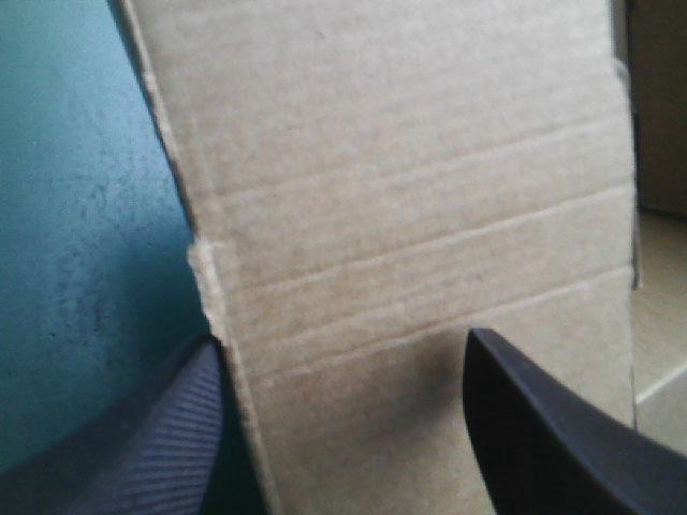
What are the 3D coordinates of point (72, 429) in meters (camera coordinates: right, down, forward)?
(-0.149, 0.111, 0.300)

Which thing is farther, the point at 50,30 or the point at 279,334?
the point at 50,30

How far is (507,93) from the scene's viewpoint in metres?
0.120

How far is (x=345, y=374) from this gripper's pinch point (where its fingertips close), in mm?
4

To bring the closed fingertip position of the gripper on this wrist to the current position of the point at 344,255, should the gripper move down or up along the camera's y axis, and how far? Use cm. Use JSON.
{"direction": "up", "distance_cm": 2.6}

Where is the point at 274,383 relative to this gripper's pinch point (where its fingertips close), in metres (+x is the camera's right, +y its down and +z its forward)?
(-0.016, 0.003, -0.001)

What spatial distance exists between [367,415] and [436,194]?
0.055 meters

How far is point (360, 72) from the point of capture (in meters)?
0.112

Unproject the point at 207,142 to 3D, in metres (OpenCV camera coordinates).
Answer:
(-0.026, -0.018, 0.106)

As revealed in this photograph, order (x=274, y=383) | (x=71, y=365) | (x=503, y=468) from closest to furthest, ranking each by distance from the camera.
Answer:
(x=503, y=468) → (x=274, y=383) → (x=71, y=365)

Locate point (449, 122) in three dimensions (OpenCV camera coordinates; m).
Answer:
(0.024, -0.024, 0.118)

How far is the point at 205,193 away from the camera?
0.108 metres

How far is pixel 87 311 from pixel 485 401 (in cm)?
28.0

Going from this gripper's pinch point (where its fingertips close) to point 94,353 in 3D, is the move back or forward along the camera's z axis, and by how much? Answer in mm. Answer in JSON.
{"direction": "forward", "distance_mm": 195}

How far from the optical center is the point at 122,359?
0.320 meters

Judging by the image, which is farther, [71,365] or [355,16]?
[71,365]

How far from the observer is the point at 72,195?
0.334 metres

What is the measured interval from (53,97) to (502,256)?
326mm

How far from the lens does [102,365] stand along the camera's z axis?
1.032ft

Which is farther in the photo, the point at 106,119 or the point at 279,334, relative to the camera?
the point at 106,119

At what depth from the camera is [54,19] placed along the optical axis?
0.361m

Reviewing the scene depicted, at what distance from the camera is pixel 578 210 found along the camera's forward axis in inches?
5.14

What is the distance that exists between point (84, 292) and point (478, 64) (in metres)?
0.284

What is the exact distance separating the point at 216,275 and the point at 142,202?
10.30 inches

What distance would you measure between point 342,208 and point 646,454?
0.069 m

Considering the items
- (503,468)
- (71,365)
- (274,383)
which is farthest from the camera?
(71,365)

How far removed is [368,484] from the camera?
0.130 m
